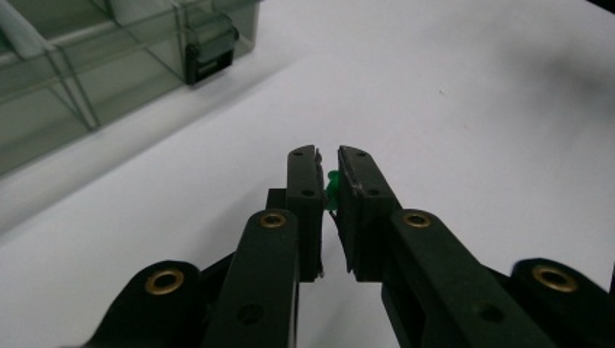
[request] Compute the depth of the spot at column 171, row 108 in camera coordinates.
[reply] 151mm.
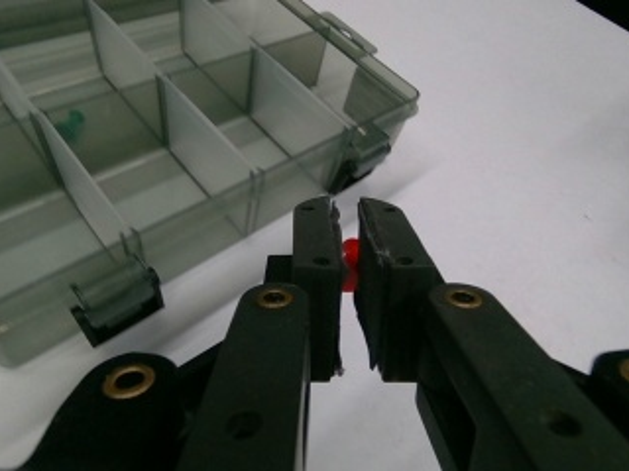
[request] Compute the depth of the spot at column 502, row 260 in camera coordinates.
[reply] 210mm.
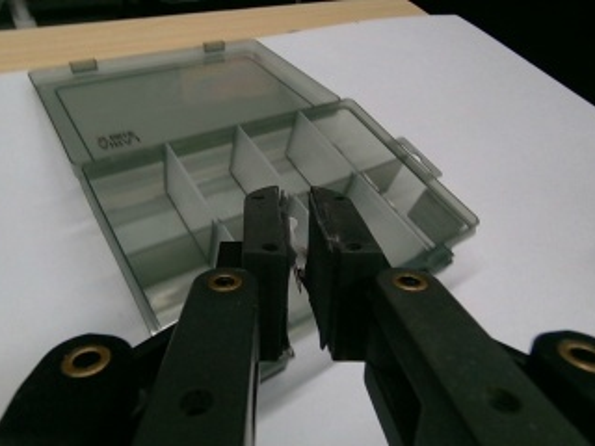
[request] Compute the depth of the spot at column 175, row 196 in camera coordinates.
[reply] 243mm.
